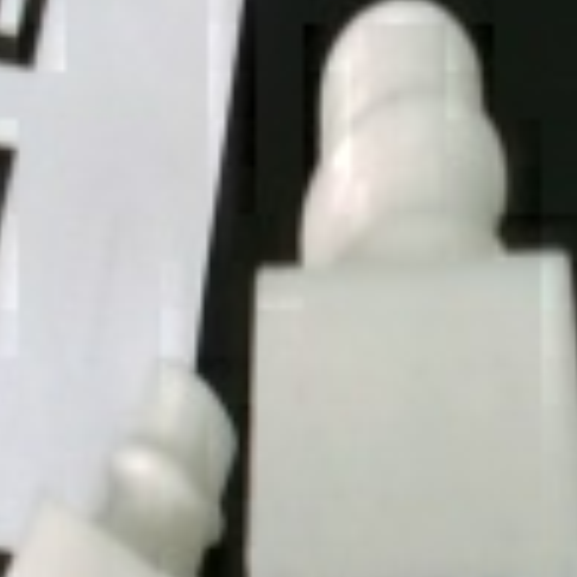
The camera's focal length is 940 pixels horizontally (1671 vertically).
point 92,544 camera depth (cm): 17.1
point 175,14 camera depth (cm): 24.9
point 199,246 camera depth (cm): 22.6
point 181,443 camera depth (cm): 18.6
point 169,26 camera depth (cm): 24.8
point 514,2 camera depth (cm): 24.5
